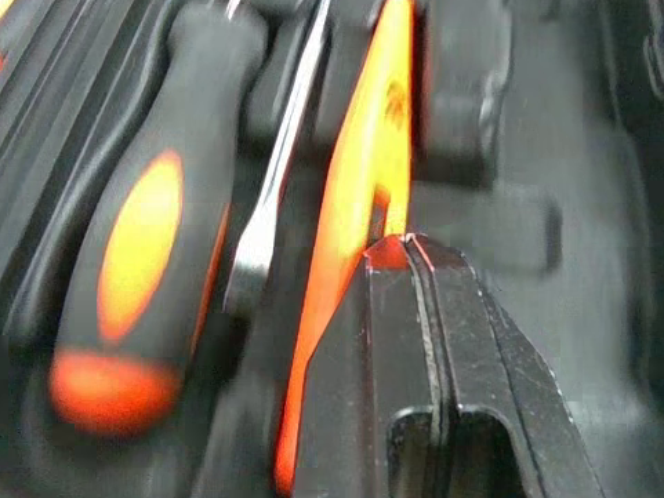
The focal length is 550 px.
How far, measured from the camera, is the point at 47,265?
10.0 centimetres

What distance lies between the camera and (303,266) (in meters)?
0.105

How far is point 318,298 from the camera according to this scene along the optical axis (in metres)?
0.109

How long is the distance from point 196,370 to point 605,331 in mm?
79

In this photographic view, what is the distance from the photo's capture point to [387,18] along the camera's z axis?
0.119m

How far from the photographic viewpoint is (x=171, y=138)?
0.107 metres

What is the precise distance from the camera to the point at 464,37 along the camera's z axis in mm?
119

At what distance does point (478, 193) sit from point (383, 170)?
0.86 inches

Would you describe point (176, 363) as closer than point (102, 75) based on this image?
Yes

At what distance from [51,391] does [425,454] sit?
0.218 feet

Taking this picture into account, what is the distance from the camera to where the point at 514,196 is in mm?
120

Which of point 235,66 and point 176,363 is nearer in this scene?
point 176,363

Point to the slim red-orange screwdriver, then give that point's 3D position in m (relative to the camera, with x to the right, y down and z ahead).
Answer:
(349, 170), at (0.004, -0.016, 0.107)

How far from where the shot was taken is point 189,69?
11.5cm

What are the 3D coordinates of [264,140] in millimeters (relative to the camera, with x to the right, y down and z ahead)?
(-14, -23, 117)

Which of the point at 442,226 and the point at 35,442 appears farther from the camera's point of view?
the point at 442,226

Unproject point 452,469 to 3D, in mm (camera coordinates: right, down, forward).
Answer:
(15, 27, 67)

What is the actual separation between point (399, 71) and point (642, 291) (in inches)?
2.69
